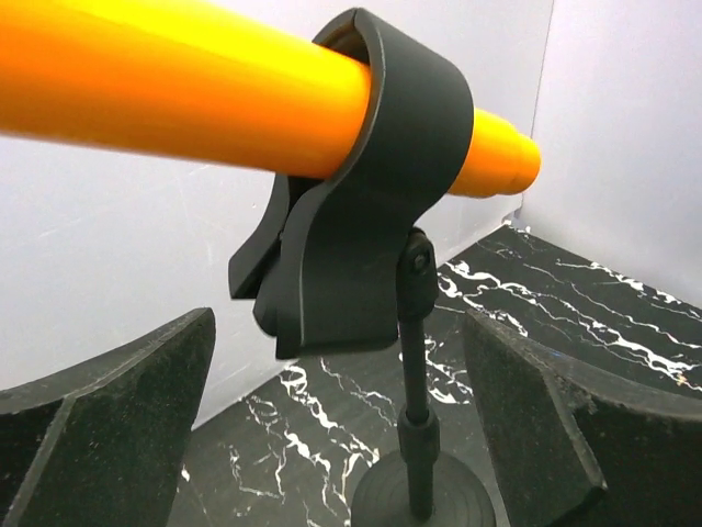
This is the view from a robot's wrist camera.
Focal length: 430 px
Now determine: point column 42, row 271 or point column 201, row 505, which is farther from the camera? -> Probably point column 201, row 505.
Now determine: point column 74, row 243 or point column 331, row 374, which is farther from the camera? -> Probably point column 331, row 374.
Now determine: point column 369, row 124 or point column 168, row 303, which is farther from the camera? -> Probably point column 168, row 303.
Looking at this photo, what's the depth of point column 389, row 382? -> The depth is 43.6 centimeters.
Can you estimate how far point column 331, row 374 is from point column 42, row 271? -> Straight line: 27.6 centimeters.
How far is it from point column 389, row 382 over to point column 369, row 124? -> Looks like 36.6 centimeters.
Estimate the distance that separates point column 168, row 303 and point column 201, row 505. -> Approximately 17.5 centimeters.
